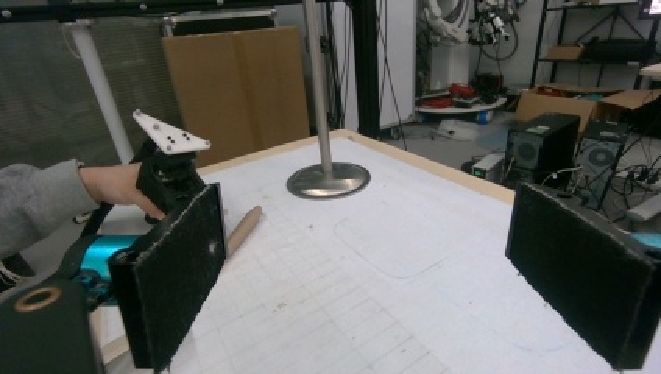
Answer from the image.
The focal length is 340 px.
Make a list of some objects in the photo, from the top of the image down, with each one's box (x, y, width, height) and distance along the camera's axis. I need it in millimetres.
metal stand: [287, 0, 84, 199]; 587 mm
brown cardboard panel: [162, 28, 147, 139]; 2059 mm
brown cardboard panel: [546, 45, 37, 16]; 2862 mm
open cardboard box: [514, 83, 147, 51]; 2170 mm
brown cardboard panel: [536, 83, 86, 14]; 2617 mm
brown cardboard panel: [600, 89, 61, 22]; 2213 mm
brown cardboard panel: [514, 92, 82, 40]; 2528 mm
black computer tower: [505, 112, 75, 77]; 1562 mm
black computer tower: [572, 120, 56, 89]; 1426 mm
wooden rolling pin: [226, 206, 36, 51]; 480 mm

